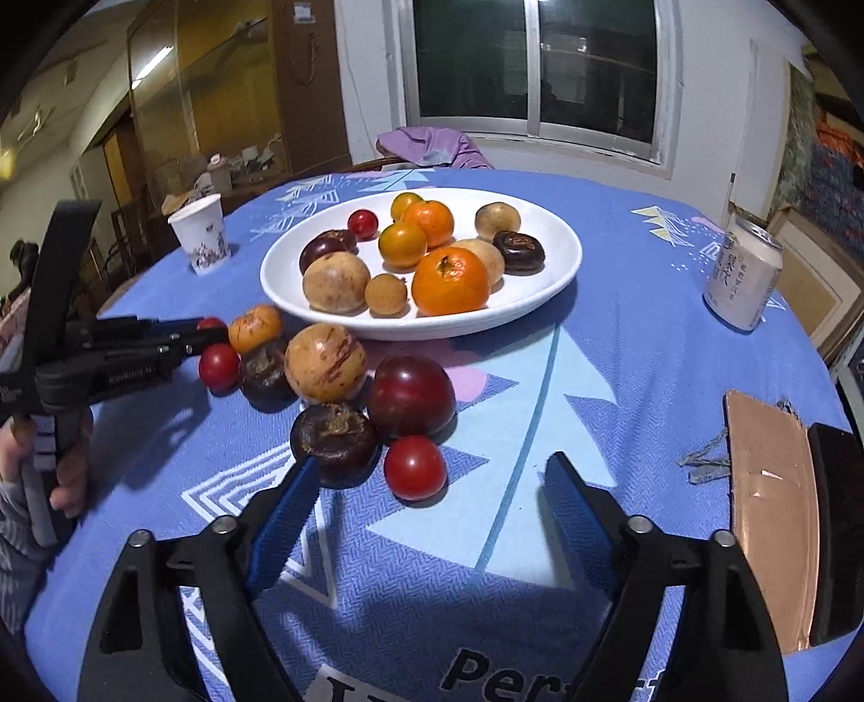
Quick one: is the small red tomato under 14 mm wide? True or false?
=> False
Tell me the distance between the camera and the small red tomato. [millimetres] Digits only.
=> 126
